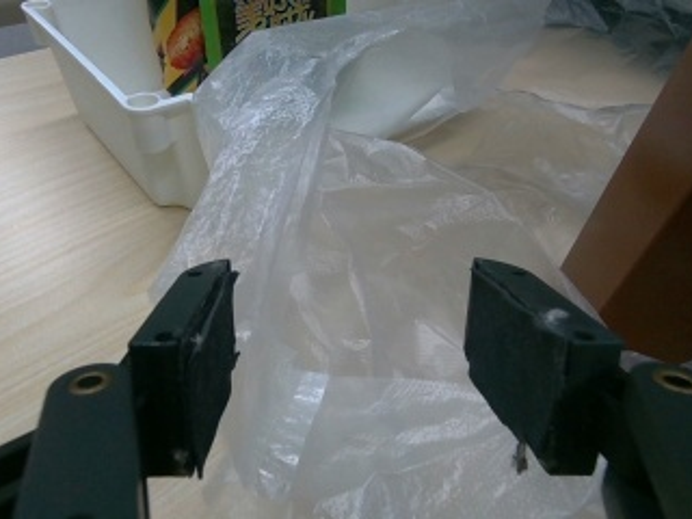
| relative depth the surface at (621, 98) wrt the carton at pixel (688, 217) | 12.1 inches |
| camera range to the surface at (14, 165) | 12.1 inches |
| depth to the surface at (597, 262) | 6.7 inches |
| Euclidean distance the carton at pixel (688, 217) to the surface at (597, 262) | 1.7 inches |
